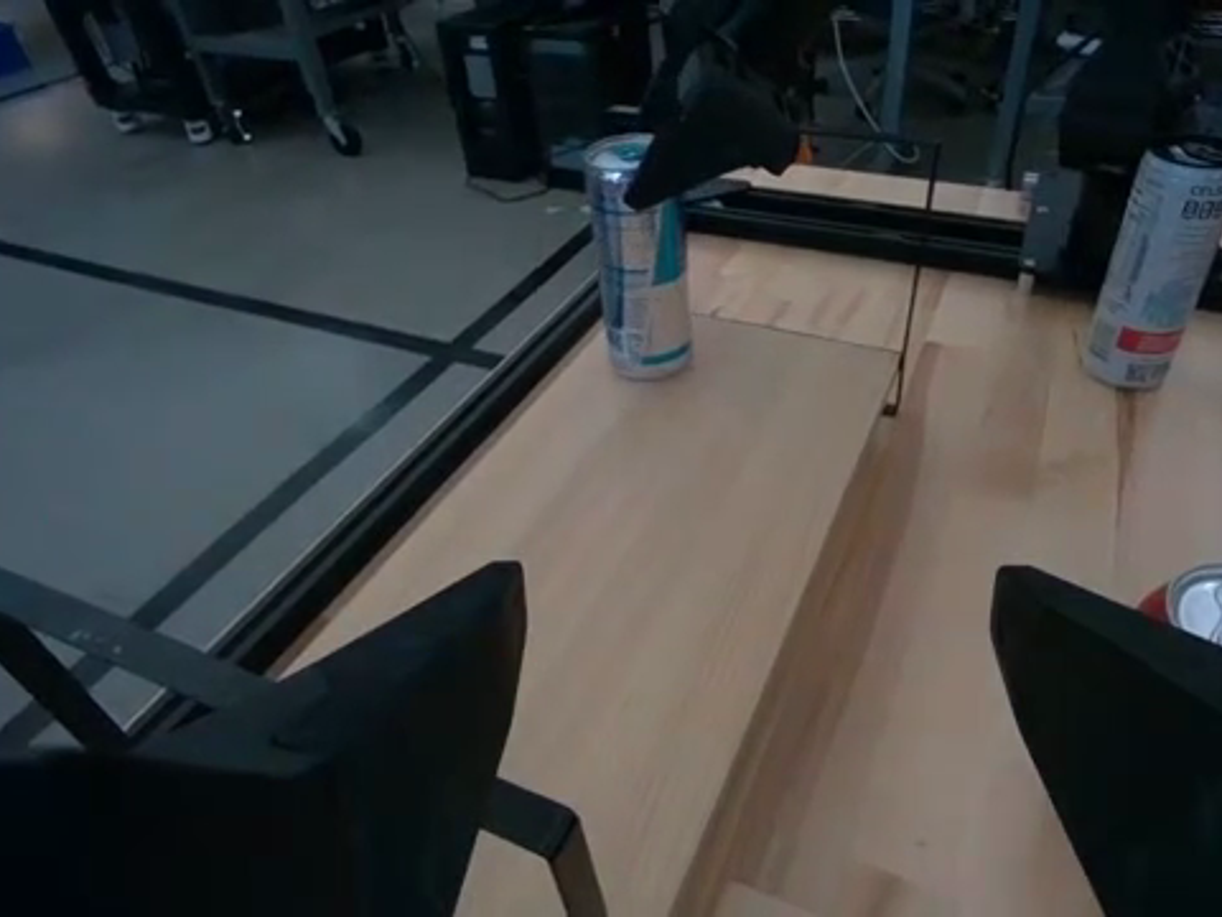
Question: How wide must the gripper open to fit around the can at (1195, 166)?
Answer: 0.057 meters

Question: The can at (1195, 166) length?
Answer: 0.159 meters

